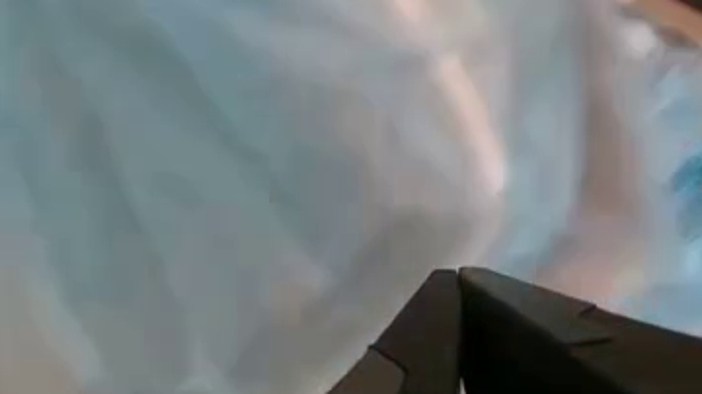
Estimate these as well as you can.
Which has the lower depth value, the point at (192, 153) or the point at (650, 359)?
1) the point at (192, 153)
2) the point at (650, 359)
2)
Estimate the distance between the camera and the point at (406, 381).
1) 7 centimeters
2) 13 centimeters
1)
In this picture, how far from the camera is the point at (515, 377)?
1) 7 centimeters
2) 2 centimeters
3) 5 centimeters
4) 3 centimeters
1)
Camera-to-point at (535, 361) range?
1) 15 centimeters
2) 5 centimeters
3) 10 centimeters
4) 7 centimeters
4)
Does the point at (416, 348) fall at a range of less than 6 centimeters from the camera?
1) Yes
2) No
2)
